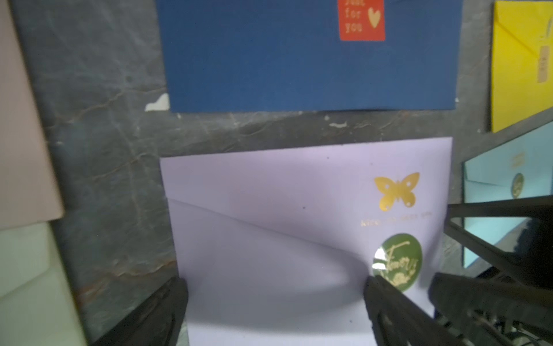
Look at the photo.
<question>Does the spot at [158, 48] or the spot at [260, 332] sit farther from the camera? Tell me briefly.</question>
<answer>Looks like the spot at [260, 332].</answer>
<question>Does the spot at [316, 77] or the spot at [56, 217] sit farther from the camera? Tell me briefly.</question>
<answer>Looks like the spot at [316, 77].</answer>
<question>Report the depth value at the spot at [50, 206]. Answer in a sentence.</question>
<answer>I'd estimate 0.073 m.</answer>
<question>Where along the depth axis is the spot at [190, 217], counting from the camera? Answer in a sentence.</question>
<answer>It's 0.093 m away.</answer>
